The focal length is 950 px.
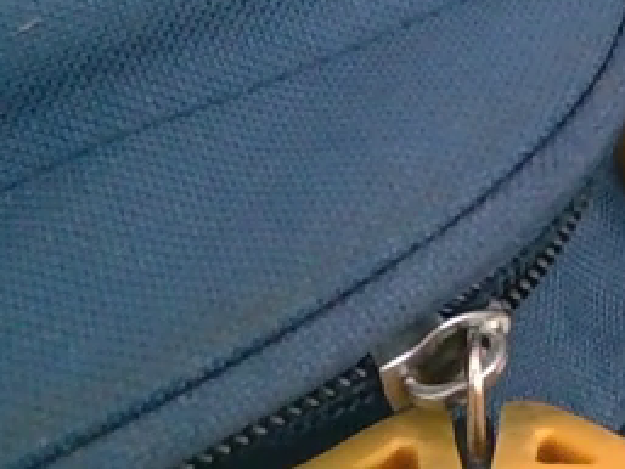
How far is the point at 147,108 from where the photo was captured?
0.10 meters

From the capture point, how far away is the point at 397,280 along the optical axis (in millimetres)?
91

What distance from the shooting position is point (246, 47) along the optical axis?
10.2 cm

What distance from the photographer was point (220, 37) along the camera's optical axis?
0.333 feet

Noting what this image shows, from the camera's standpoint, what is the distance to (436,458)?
0.08 meters

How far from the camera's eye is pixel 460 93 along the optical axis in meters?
0.10

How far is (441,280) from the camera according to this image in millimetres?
92

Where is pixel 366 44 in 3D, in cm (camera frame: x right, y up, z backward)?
(0.6, 2.0, -10.1)

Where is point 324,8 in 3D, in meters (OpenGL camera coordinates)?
(0.001, 0.024, -0.100)

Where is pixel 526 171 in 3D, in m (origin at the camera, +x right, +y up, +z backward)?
(0.021, 0.006, -0.093)

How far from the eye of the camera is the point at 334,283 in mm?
91

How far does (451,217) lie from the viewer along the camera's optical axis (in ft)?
0.30
